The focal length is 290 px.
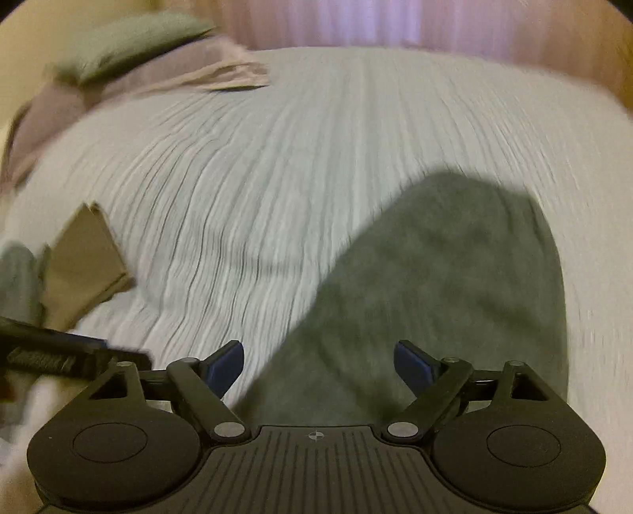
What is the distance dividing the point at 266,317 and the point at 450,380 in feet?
0.49

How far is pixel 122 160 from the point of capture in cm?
27.6

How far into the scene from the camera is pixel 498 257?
209 millimetres

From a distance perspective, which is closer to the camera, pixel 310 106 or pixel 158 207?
pixel 158 207

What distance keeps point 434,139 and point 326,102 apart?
0.653 ft

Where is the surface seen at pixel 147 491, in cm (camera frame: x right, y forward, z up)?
(-2.9, 3.7, -3.8)

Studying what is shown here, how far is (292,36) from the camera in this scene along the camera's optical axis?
1.07 m

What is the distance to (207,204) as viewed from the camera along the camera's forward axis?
275 millimetres

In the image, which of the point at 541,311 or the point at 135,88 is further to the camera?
the point at 135,88

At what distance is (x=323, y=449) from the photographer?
5.2cm

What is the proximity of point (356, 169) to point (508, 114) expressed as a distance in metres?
0.36

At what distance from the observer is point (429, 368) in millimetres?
97

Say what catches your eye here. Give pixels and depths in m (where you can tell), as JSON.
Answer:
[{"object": "mauve sheet", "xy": [157, 76], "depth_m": 0.468}, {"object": "pillow", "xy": [130, 40]}]

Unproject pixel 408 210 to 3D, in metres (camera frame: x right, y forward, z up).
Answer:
(0.082, 0.240, 0.058)

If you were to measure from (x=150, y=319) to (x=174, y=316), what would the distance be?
2.2cm

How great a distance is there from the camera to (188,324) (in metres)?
0.21

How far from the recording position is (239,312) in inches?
8.37

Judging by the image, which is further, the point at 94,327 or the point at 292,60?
the point at 292,60
